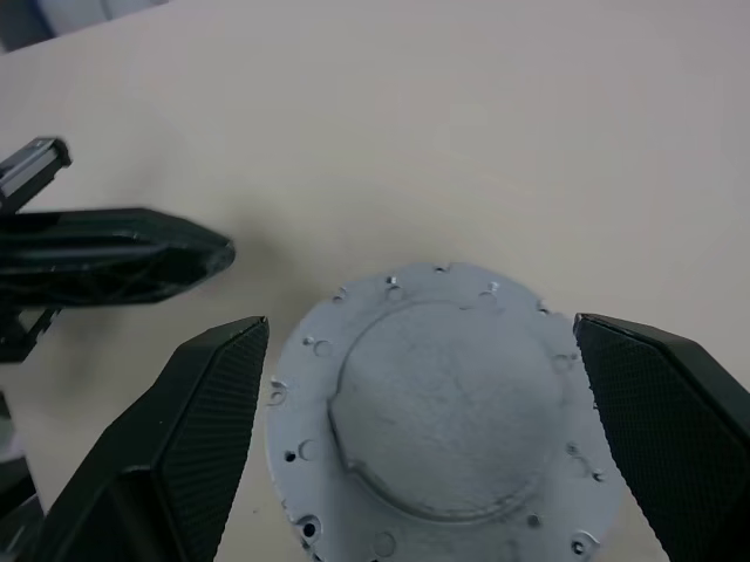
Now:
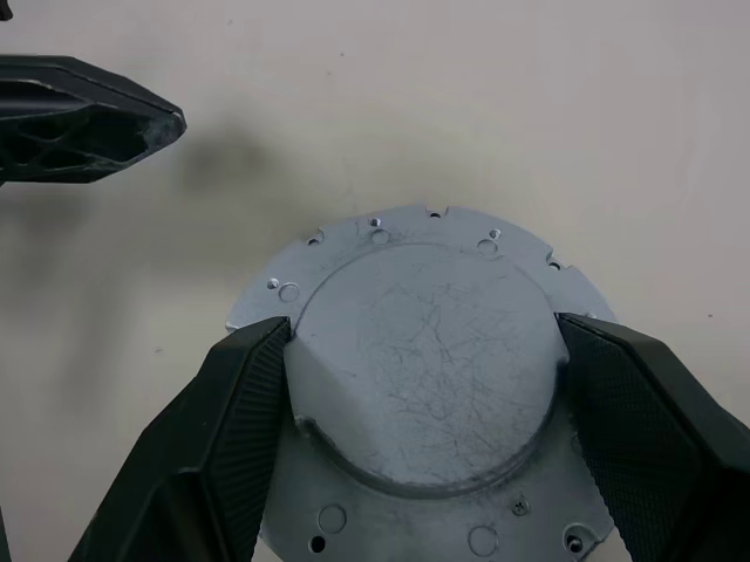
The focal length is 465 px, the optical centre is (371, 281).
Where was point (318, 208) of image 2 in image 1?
[335, 289]
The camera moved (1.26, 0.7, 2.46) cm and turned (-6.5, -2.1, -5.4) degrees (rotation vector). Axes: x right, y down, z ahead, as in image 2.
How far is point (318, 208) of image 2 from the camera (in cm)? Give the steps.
In image 1: (335, 289)
Lens distortion: small
Corrected for the turn = (335, 289) rotated by (6.5, 2.1, 5.4) degrees = (354, 234)
Disparity in x = 354 - 318 = 36 px
Pixels from centre = 354 - 371 = -17 px
Depth = (focal length * move right - pixels from centre * move ahead) / disparity = (465 * 1.26 - (-17) * 2.46) / 36 = (585.9 - (-41.82)) / 36 = 627.72 / 36 = 17.4 cm
